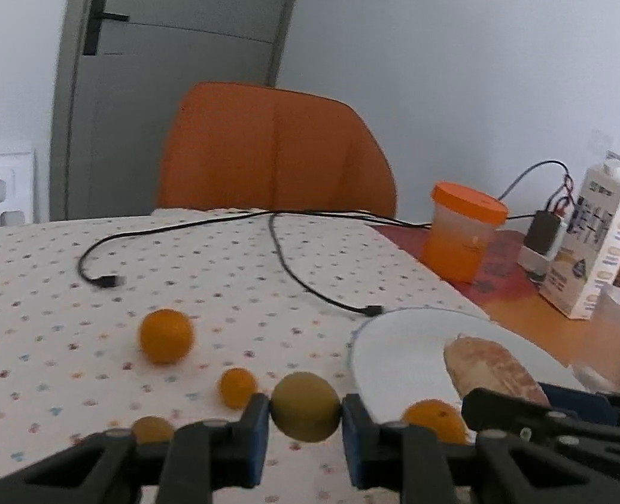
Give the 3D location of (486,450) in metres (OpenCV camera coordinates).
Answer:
(0.038, 0.042, 0.084)

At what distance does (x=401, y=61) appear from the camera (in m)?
1.207

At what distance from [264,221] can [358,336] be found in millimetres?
313

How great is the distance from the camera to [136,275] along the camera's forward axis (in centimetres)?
38.6

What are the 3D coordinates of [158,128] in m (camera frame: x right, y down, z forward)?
(-0.580, -0.486, 1.614)

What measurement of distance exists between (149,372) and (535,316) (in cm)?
46.3

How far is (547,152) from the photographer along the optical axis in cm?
86.4

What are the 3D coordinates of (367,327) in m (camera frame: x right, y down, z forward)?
(0.042, 0.054, 0.316)

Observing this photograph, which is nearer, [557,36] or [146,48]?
[557,36]

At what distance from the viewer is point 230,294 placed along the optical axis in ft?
1.282

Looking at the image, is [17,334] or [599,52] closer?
[17,334]

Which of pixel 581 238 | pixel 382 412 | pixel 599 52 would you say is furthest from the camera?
pixel 599 52

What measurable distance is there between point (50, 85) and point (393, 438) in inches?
65.84

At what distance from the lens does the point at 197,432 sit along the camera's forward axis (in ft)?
0.303

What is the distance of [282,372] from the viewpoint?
1.017 ft

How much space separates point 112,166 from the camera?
1.570m

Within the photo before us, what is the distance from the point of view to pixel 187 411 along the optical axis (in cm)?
25.3

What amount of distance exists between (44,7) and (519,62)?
58.31 inches

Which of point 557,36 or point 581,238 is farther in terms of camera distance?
point 557,36

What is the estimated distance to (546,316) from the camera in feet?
1.718

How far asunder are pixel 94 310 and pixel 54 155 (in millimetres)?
1400

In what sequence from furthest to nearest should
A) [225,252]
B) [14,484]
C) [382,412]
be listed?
[225,252], [382,412], [14,484]

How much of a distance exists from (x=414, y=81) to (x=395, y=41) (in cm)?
16.1
